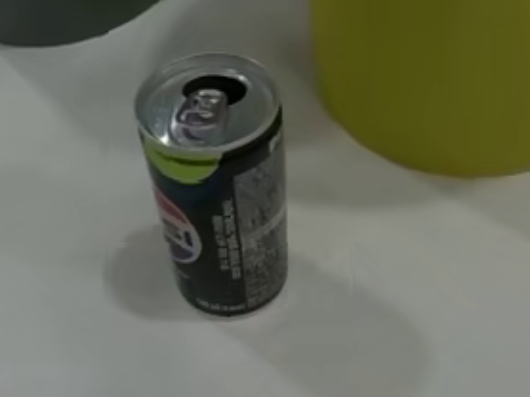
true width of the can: 0.05 m
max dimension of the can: 0.11 m
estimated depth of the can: 0.26 m
